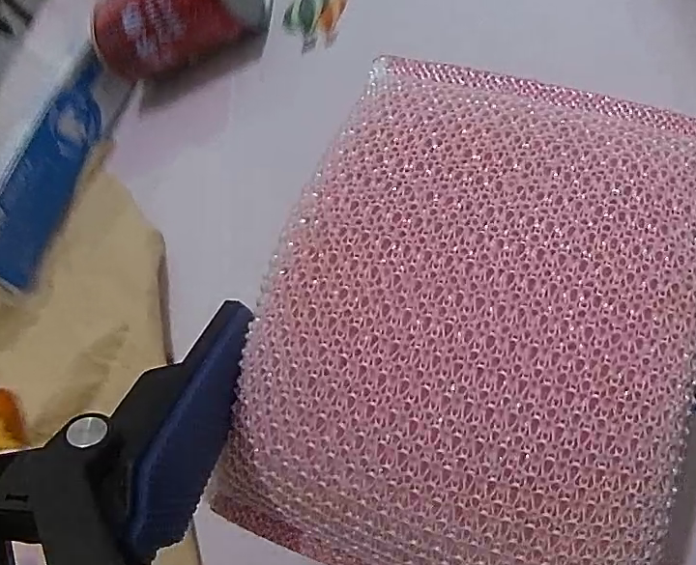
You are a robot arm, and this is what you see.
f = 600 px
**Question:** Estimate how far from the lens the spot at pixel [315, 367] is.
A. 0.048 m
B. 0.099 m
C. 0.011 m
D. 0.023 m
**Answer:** B.

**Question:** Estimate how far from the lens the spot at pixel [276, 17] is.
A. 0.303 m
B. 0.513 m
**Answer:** A.

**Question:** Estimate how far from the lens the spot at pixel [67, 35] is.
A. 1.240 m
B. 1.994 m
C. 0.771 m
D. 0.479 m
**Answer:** D.

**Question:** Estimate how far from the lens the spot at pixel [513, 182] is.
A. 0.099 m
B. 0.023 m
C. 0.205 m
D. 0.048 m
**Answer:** A.

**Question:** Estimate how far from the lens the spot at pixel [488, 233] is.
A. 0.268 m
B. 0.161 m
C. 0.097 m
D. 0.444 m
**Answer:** C.

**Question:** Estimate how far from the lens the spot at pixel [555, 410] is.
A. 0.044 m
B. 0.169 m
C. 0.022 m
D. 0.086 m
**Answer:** D.

